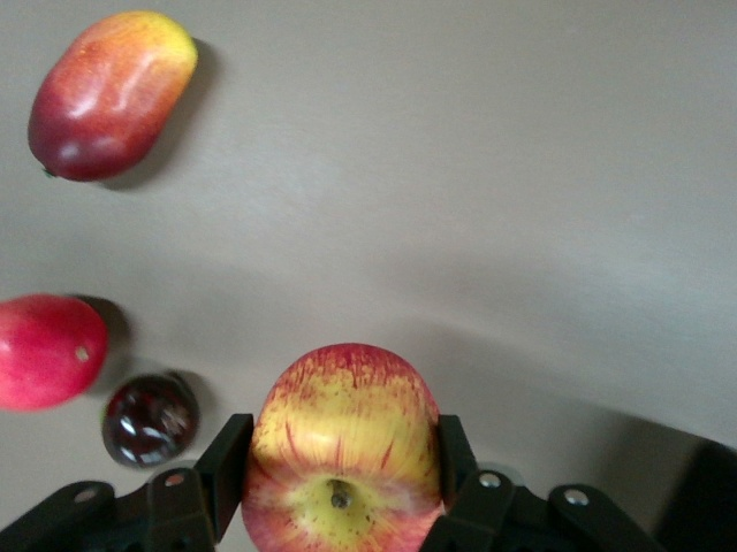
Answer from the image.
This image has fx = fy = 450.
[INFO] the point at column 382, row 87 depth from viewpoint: 29 centimetres.
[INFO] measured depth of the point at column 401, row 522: 14 centimetres.
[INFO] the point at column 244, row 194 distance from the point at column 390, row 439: 22 centimetres.
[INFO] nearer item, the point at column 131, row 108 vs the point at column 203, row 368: The point at column 131, row 108.
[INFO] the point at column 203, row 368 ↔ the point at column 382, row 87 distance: 23 centimetres.
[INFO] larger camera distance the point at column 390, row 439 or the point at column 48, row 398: The point at column 48, row 398.
